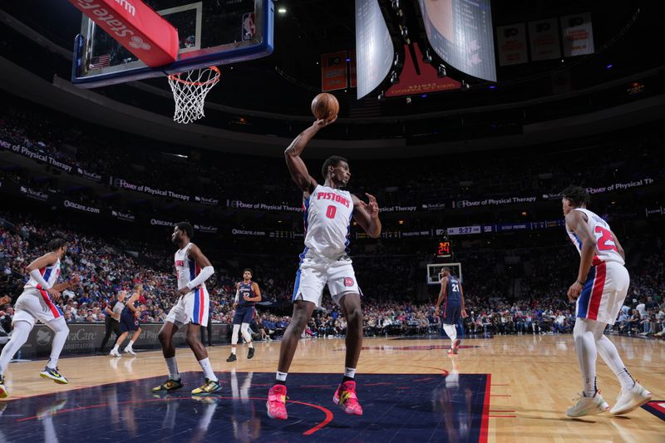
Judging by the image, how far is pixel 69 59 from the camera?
2405 cm

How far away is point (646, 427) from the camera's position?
327 centimetres

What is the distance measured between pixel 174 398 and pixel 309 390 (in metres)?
1.45

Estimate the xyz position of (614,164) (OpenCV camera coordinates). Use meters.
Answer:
(18.21, -3.65, 30.42)

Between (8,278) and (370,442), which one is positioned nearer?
(370,442)

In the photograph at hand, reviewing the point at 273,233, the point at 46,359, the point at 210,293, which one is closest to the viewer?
the point at 46,359

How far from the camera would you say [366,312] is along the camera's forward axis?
28391 millimetres

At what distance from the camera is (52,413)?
4.13m

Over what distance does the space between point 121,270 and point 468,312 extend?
1782 cm

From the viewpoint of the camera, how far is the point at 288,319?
77.8ft

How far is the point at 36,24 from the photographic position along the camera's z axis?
72.2ft

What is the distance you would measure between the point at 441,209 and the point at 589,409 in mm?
30273

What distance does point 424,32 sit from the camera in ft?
41.8

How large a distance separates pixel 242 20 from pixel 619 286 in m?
6.08

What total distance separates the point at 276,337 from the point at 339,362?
45.6ft

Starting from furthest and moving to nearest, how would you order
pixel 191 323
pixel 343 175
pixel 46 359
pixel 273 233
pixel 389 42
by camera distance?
1. pixel 273 233
2. pixel 389 42
3. pixel 46 359
4. pixel 191 323
5. pixel 343 175

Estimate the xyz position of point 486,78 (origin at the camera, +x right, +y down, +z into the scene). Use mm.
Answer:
(4370, -4052, 13359)

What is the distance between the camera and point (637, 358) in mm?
8352

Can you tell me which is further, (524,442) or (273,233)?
(273,233)

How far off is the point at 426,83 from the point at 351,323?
1529 cm

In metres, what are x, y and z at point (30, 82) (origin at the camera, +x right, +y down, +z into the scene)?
(-14.94, -6.87, 23.31)

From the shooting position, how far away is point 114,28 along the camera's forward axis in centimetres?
665

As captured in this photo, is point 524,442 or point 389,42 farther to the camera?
point 389,42
